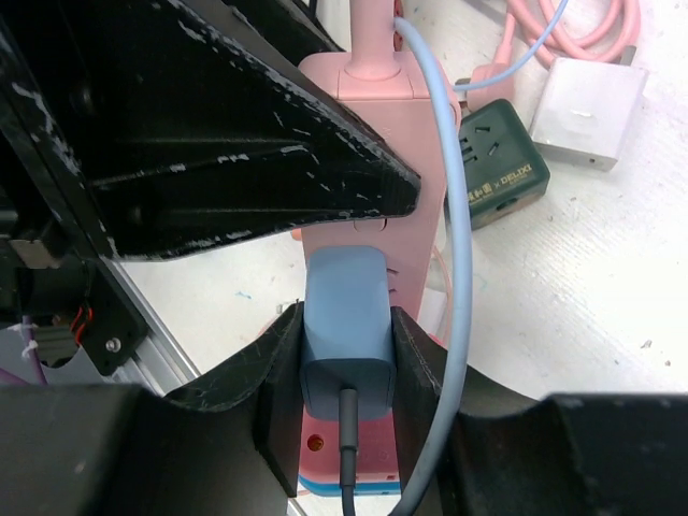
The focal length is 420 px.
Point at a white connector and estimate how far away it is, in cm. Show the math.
Position in the image: (591, 99)
Edge pixels: (571, 162), (601, 63)
Size in the image = √((601 − 571)² + (162 − 63)²) = 103 px
Actual size ≈ 6.0 cm
Depth = focal length × actual size ÷ size in the image = 420 × 6.0 ÷ 103 = 24.5 cm
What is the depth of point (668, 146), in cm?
26.1
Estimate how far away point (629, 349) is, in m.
0.262
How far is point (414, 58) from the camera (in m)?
0.108
